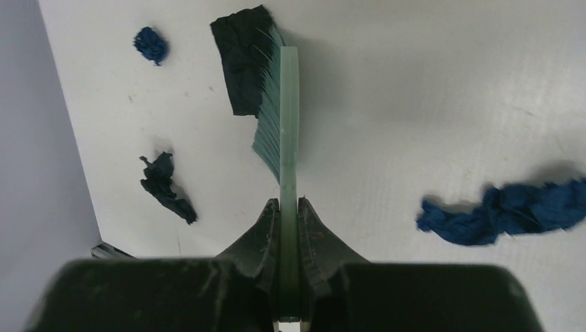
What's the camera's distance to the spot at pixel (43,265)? About 48.9 centimetres.
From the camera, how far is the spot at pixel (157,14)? About 29.5 centimetres.
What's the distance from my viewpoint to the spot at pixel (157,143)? About 35.6 centimetres.
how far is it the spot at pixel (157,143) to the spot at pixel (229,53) About 16.7 centimetres.
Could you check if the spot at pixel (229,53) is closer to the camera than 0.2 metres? No.
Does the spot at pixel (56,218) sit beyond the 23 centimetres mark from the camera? Yes.
